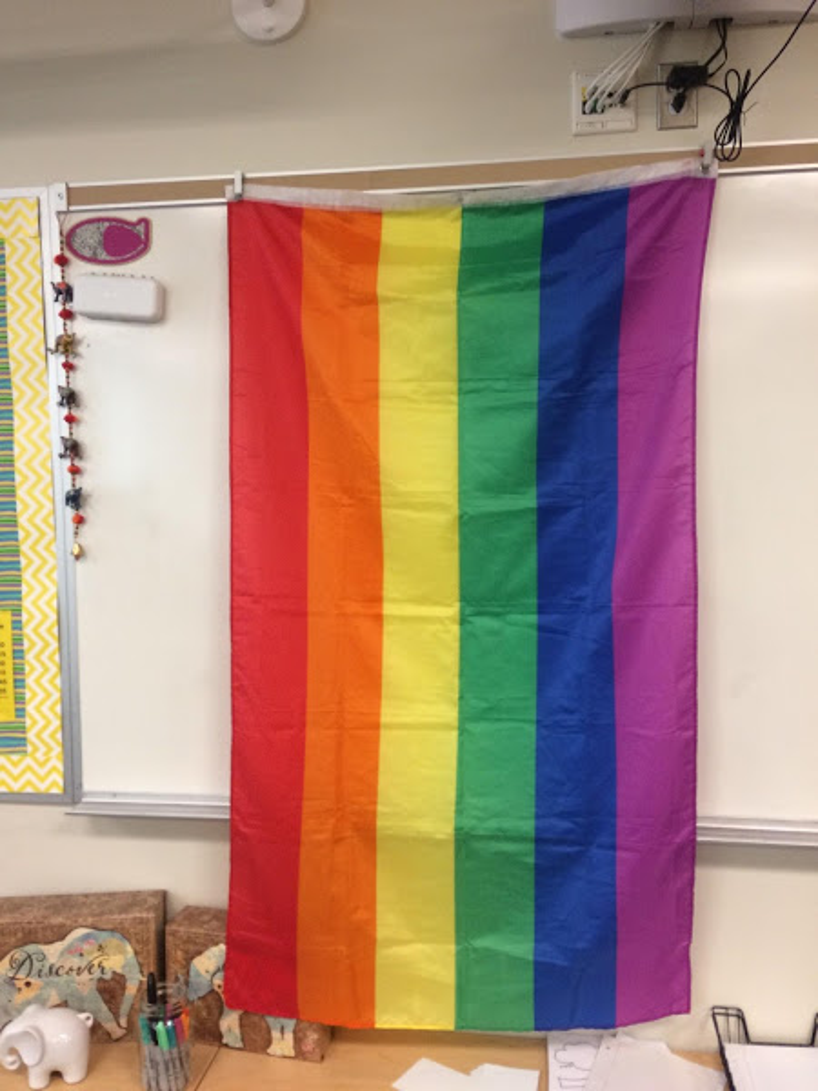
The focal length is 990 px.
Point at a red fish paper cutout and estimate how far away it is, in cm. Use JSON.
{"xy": [109, 240], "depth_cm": 177.0}
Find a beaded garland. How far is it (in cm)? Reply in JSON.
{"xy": [69, 395], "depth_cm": 177.5}
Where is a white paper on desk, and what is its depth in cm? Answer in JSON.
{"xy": [504, 1079], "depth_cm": 166.6}
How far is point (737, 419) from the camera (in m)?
1.68
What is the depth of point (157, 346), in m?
1.77
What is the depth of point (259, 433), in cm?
170.3
